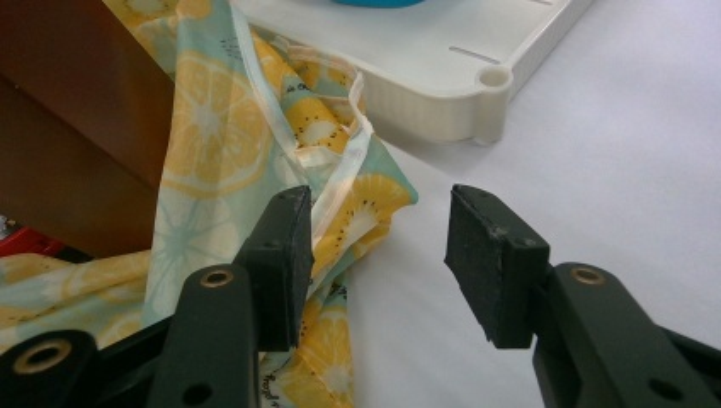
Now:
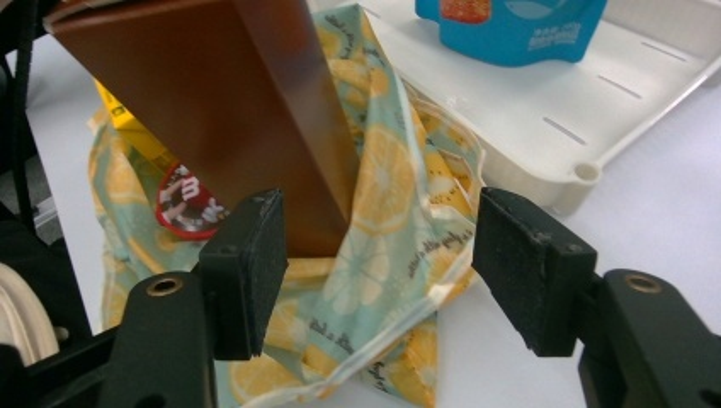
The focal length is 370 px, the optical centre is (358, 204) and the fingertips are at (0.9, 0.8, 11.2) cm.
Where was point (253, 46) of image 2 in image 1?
out of view
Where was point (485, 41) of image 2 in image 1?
out of view
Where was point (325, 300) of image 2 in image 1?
[146, 301]
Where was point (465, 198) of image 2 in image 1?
[347, 137]
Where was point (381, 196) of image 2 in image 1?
[209, 143]
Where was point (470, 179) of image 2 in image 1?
[354, 116]
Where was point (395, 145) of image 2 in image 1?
[225, 78]
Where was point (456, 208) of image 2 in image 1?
[329, 146]
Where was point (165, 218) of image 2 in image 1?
out of view
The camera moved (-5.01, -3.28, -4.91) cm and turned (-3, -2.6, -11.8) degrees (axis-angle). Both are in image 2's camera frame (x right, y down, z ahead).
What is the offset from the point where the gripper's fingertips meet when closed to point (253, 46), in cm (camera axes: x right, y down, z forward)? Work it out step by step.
Same point in image 1: out of view, so can't triangulate
Depth by eye ≈ 8.9 cm
Right of the camera = (x - centre x) · depth / focal length = (253 - 358) · 8.9 / 370 = -2.5 cm
Down from the camera = (y - centre y) · depth / focal length = (46 - 204) · 8.9 / 370 = -3.8 cm
From the fingertips = (right, down, depth) - fingertips = (-2.5, -3.8, 8.9) - (0.9, 0.8, 11.2) = (-3.4, -4.6, -2.3) cm
Between the fingers? no
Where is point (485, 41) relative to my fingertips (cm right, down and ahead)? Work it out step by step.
Same point in image 1: out of view, so can't triangulate
Depth by eye ≈ 30.2 cm
Right of the camera = (x - centre x) · depth / focal length = (485 - 358) · 30.2 / 370 = 10.4 cm
Down from the camera = (y - centre y) · depth / focal length = (41 - 204) · 30.2 / 370 = -13.3 cm
From the fingertips = (right, down, depth) - fingertips = (10.4, -13.3, 30.2) - (0.9, 0.8, 11.2) = (9.5, -14.1, 19.0) cm
Between the fingers? no
